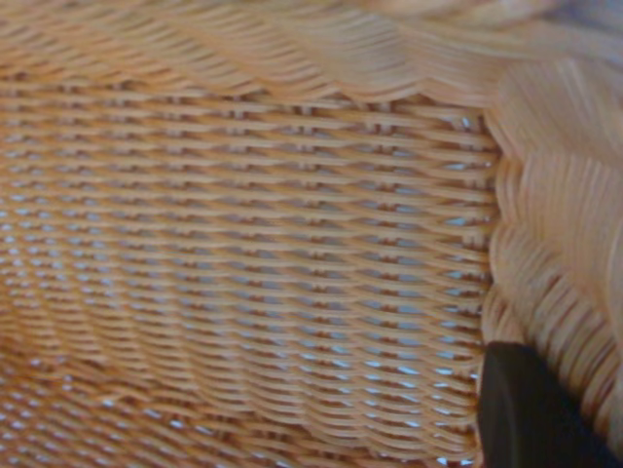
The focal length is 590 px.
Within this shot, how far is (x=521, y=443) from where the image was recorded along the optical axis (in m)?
0.089

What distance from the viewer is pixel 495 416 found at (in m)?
0.111

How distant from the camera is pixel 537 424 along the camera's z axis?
9.3cm

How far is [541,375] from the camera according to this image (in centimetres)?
10.9

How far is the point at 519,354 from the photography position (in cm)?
11.8

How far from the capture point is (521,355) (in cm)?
11.7
